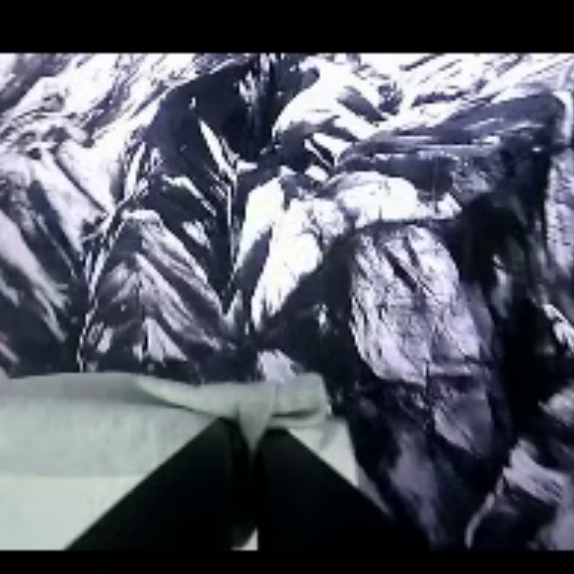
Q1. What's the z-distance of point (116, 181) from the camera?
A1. 374 mm

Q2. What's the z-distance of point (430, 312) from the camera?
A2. 357 mm

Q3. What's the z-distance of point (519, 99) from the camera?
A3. 347 mm

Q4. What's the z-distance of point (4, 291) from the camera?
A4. 389 mm

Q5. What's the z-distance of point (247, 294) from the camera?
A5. 370 mm

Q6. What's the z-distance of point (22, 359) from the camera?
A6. 391 mm

